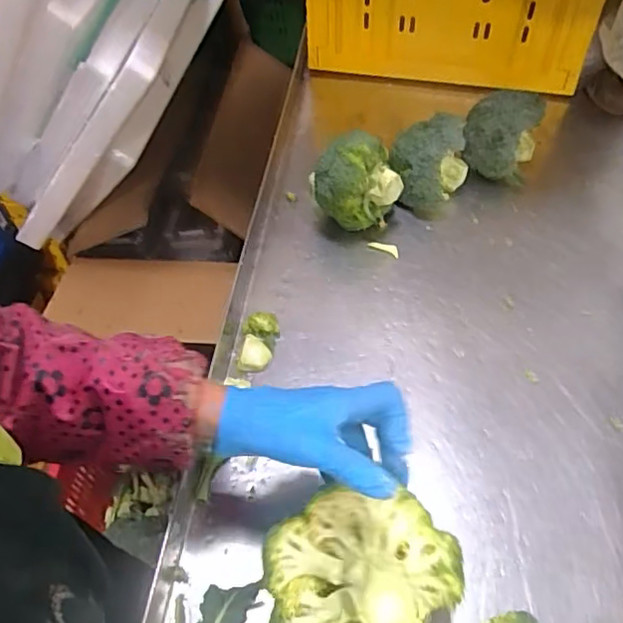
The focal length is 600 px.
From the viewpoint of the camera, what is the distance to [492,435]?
0.553 meters

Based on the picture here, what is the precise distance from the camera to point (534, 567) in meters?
0.486

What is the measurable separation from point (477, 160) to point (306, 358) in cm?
34.7

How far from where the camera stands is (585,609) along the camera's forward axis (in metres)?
0.464

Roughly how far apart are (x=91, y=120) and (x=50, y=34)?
0.115m

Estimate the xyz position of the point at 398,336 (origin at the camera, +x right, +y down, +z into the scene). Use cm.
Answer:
(9.2, 2.7, 63.1)

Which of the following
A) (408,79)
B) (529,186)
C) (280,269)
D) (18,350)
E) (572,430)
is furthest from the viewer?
(408,79)

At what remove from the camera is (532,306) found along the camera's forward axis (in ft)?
2.103

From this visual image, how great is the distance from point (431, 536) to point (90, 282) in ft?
2.561

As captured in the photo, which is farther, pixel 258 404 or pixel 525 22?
pixel 525 22

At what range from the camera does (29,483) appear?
278 mm

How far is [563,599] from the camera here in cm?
46.8

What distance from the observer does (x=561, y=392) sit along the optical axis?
57.4 centimetres

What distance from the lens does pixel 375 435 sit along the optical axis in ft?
1.574

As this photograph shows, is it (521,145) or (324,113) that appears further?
(324,113)

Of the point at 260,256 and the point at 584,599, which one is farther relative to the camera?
the point at 260,256

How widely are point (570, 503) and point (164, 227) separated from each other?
30.14 inches

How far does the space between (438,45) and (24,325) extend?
700 millimetres

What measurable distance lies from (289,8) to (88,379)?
42.95 inches

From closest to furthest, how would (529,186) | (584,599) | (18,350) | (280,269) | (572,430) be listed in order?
1. (18,350)
2. (584,599)
3. (572,430)
4. (280,269)
5. (529,186)

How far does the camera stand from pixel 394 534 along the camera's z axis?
1.455 ft

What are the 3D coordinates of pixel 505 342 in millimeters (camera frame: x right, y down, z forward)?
(199, 32, 615)

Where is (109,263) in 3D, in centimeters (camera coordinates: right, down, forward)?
(-34.6, -8.3, 102.6)
